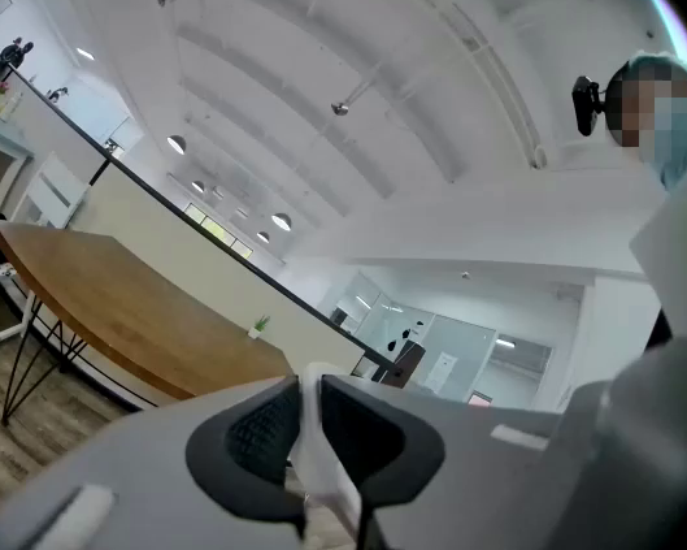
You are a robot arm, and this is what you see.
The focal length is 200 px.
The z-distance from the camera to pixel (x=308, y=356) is 1.0 m.
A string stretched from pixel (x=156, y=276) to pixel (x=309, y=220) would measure 5.1 m.
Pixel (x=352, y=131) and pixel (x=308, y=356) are 3.5 m apart.
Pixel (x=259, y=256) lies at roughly 5.7 m from the camera.
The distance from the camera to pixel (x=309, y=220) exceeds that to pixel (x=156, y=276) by 4.9 m.
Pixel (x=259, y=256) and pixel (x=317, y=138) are 3.8 m apart.
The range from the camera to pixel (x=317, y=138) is 3.2 m.
